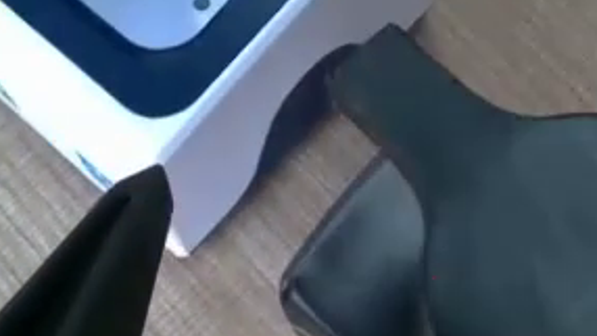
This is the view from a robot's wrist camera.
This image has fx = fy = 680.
How far off is the point at (32, 88) from whoever took this picture?
1. 15.8 cm
2. 9.6 cm
3. 5.8 cm
4. 26.1 cm
1.
Not the pixel distance, the real one: how far is the point at (211, 236) from the point at (339, 253)?
1. 7.5 cm
2. 15.4 cm
3. 10.7 cm
4. 5.2 cm
3.
What's the distance from my viewpoint to the point at (55, 126)?
1. 28.7 cm
2. 16.8 cm
3. 84.2 cm
4. 49.2 cm
2.
how far is the point at (32, 88) from the point at (406, 245) in real life
1. 4.9 cm
2. 10.4 cm
3. 1.1 cm
4. 2.3 cm
2.
Estimate the camera's range to the point at (193, 132).
1. 14.9 cm
2. 5.2 cm
3. 8.8 cm
4. 25.1 cm
1.
I'm trying to tell which is farther from the camera, the point at (339, 253) or the point at (211, 236).
1. the point at (339, 253)
2. the point at (211, 236)
2.
Looking at this photo, would you say the point at (406, 245) is nearer to the camera than the point at (111, 28)?
1. Yes
2. No
1.
